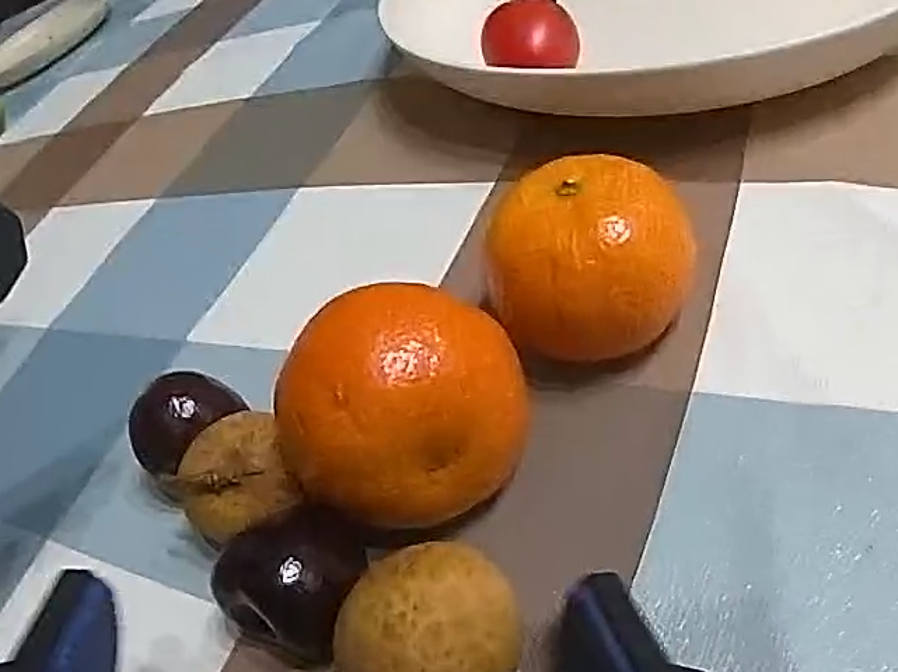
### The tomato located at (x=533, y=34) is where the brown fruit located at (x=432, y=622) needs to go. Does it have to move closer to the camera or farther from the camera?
farther

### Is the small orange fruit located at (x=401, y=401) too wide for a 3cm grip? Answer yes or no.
yes

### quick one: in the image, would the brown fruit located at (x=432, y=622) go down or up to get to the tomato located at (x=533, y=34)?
up

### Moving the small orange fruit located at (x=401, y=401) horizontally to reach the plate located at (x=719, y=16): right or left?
right

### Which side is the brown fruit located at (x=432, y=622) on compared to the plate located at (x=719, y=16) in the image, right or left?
left

